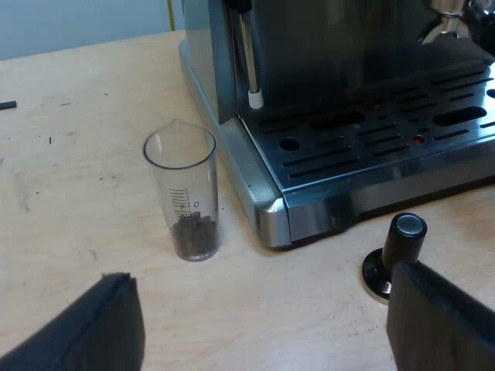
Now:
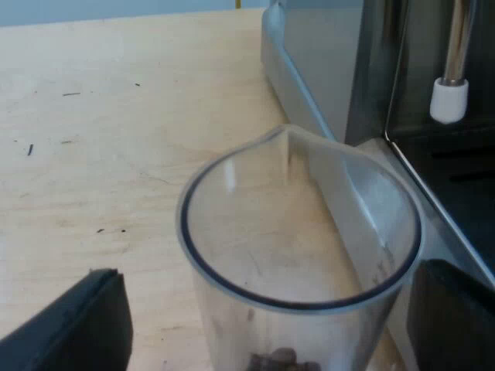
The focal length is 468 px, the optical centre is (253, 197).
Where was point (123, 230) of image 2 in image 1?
[113, 177]
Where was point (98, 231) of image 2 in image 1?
[100, 179]
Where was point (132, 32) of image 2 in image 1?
[96, 57]
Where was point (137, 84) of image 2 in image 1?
[106, 94]
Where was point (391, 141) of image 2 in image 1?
[241, 118]
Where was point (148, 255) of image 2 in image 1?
[128, 187]
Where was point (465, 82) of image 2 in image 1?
[259, 90]
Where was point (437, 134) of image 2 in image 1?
[262, 112]
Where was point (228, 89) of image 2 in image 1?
[164, 92]
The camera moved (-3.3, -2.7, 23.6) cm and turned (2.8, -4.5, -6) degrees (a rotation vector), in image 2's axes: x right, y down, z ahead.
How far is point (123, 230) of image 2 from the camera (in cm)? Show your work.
In image 1: (113, 177)
Lens distortion: small
With the camera's turn undone = (113, 177) rotated by (-2.8, 4.5, 6) degrees = (154, 188)
Parallax in y = 188 - 230 = -42 px
Pixels from centre = 188 - 197 = -9 px
Depth = (focal length * move down - pixels from centre * move ahead) / parallax = (468 * (-2.7) - (-9) * 23.6) / (-42) = (-1263.6 - (-212.4)) / (-42) = -1051.2 / (-42) = 25.0 cm
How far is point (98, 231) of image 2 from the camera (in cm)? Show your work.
In image 1: (100, 179)
Lens distortion: small
With the camera's turn undone = (100, 179) rotated by (-2.8, 4.5, 6) degrees = (141, 188)
Parallax in x = 141 - 98 = 43 px
Pixels from centre = 141 - 253 = -112 px
Depth = (focal length * move right - pixels from centre * move ahead) / parallax = (468 * (-3.3) - (-112) * 23.6) / 43 = (-1544.4 - (-2643.2)) / 43 = 1098.8 / 43 = 25.6 cm
